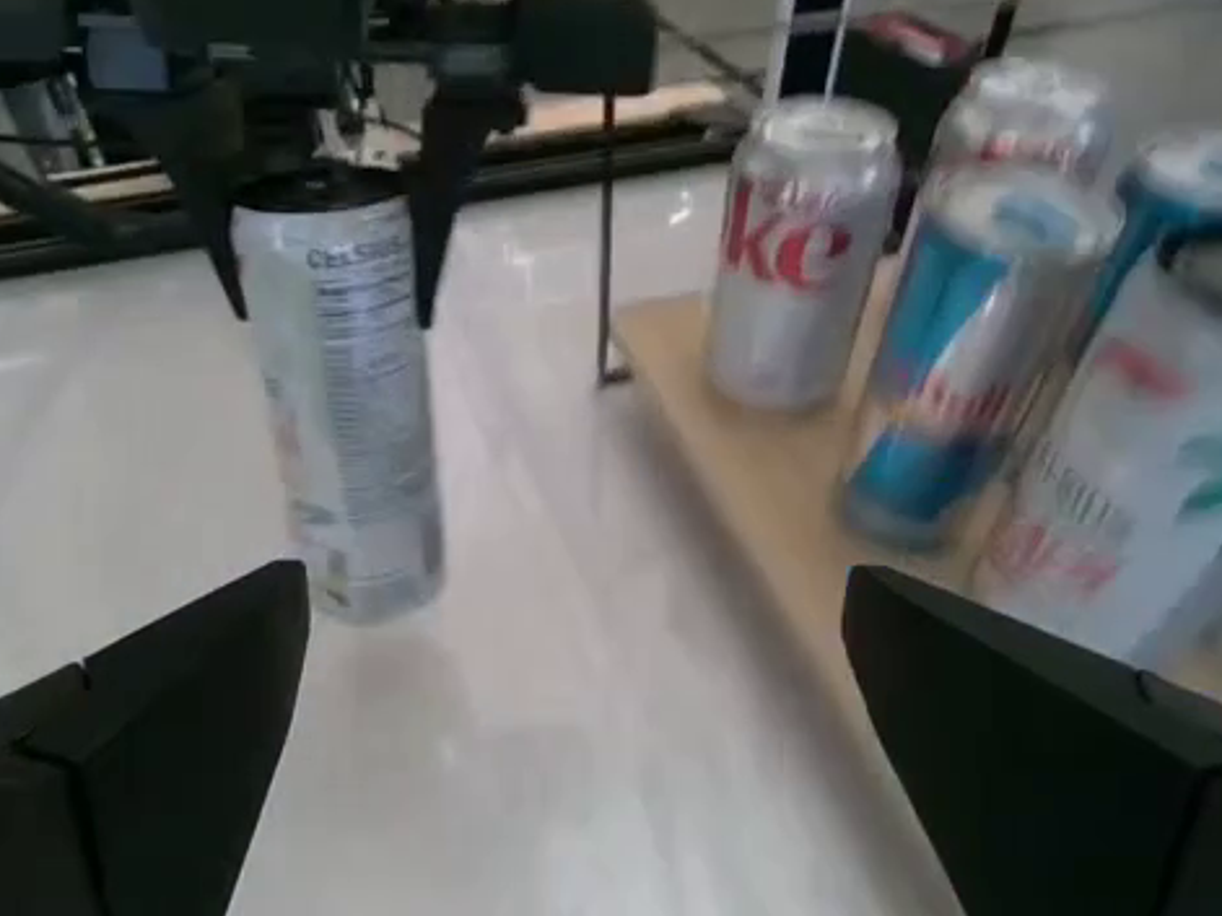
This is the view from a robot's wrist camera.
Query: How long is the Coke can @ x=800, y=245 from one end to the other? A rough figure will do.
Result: Around 131 mm long.
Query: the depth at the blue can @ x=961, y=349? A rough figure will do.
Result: Maybe 260 mm.
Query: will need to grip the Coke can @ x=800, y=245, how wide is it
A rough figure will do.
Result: I'd put it at 60 mm.
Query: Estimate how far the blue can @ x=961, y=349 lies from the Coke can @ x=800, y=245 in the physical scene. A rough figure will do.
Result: Approximately 86 mm.
